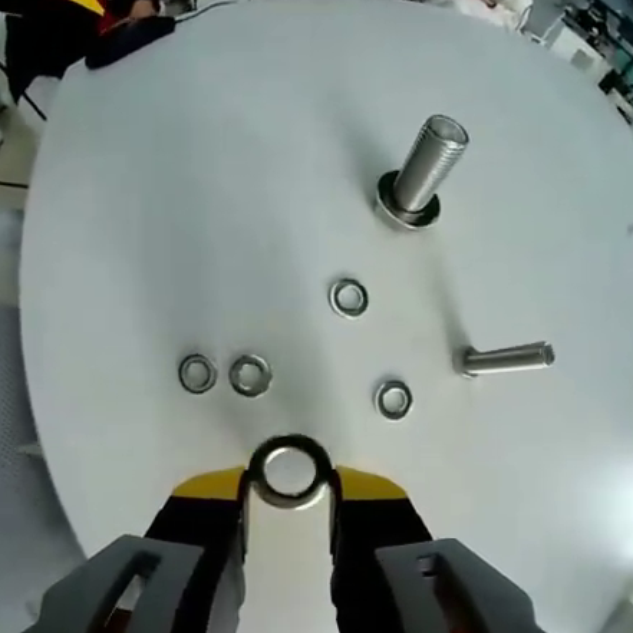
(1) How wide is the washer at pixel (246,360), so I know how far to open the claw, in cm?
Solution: about 2.0 centimeters
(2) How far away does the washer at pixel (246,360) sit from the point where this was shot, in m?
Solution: about 0.140 meters
